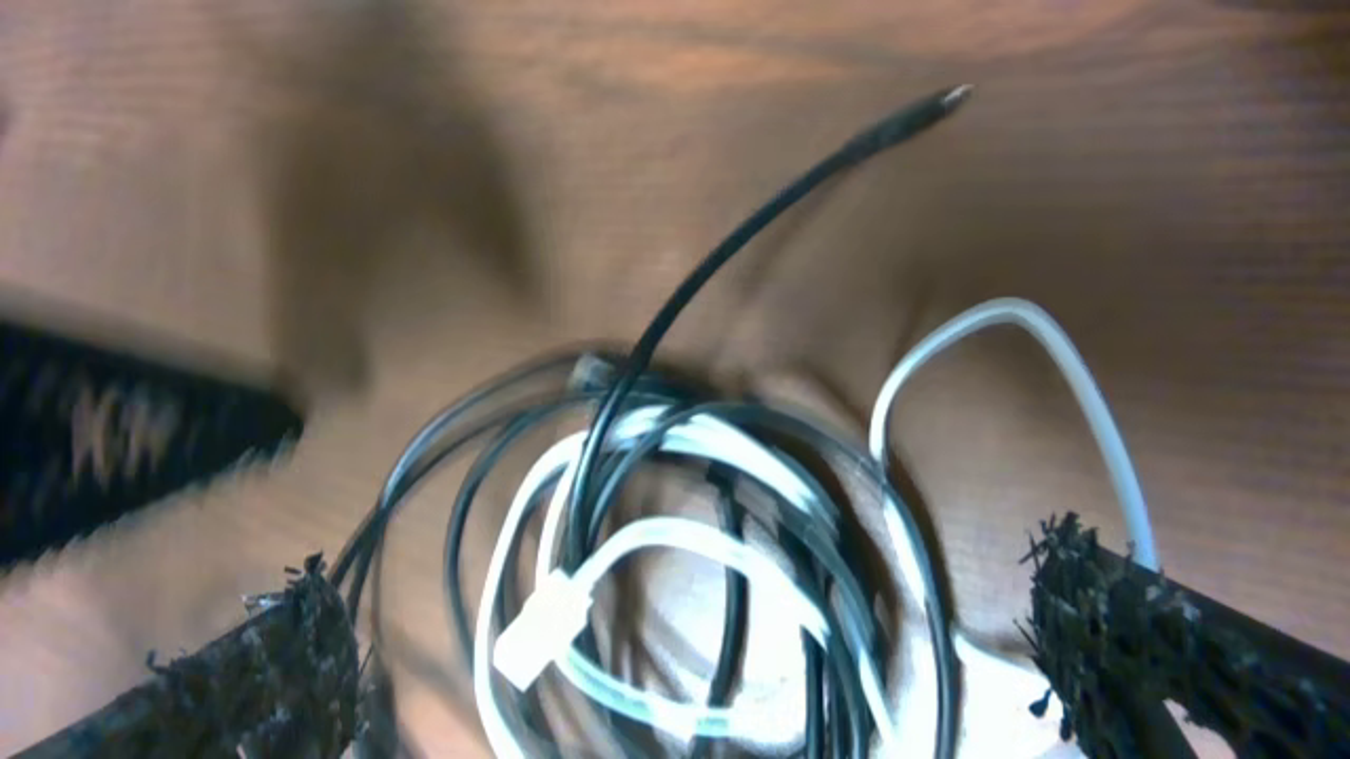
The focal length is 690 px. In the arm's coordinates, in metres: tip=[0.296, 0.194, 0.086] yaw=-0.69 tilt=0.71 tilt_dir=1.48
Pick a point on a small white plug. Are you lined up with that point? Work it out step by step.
Small white plug: pixel (536, 639)
Where the gripper would land if lowered vertically: (823, 558)
Error right in the picture ≈ -0.081 m
Error up in the picture ≈ -0.026 m
Picture right, in the arm's axes = (cos(yaw), sin(yaw)) = (cos(-0.69), sin(-0.69)) = (0.771, -0.637)
Picture up, in the arm's axes = (-sin(yaw), cos(yaw)) = (0.637, 0.771)
Move = error right * picture right + error up * picture up = -0.081 * (0.771, -0.637) + (-0.026) * (0.637, 0.771) = (-0.079, 0.032) m
Goal = tip + move = (0.296, 0.194) + (-0.079, 0.032) = (0.217, 0.226) m
Distance to move = sqrt((-0.079)^2 + 0.032^2) = 0.085 m
Lined up (within 0.02 m)? 0.085 >= 0.02, so no
